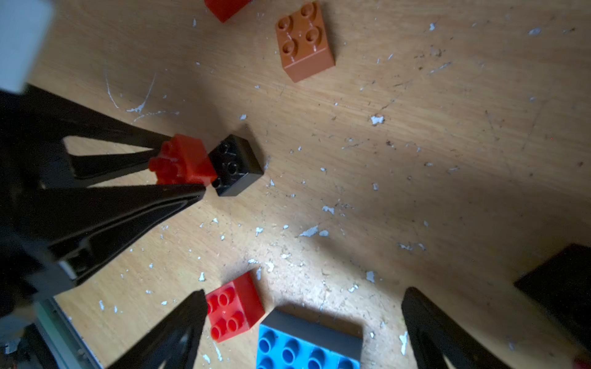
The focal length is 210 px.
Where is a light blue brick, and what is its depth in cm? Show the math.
Pixel: (298, 343)
Opposite edges: (259, 339), (361, 339)
Size in the image = 361 - 259 = 102 px
Real size: about 6.3 cm
Distance = focal length * real size / size in the image = 210 * 6.3 / 102 = 13.0 cm
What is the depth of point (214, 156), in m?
0.153
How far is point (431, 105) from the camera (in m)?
0.120
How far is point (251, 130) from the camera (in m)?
0.165
